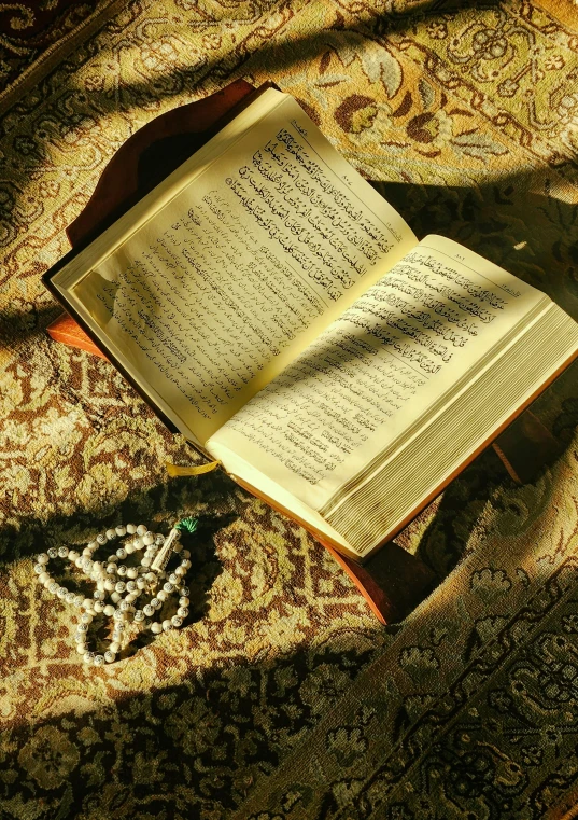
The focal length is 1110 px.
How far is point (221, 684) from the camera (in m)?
0.971
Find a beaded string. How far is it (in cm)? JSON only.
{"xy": [125, 585], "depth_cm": 98.9}
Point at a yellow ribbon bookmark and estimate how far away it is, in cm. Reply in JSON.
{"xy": [191, 469], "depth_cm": 88.3}
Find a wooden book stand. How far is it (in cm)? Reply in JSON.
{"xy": [134, 183], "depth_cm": 84.6}
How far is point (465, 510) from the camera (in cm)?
100.5
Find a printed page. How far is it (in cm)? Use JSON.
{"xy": [243, 267], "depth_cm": 85.5}
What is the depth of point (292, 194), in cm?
86.0
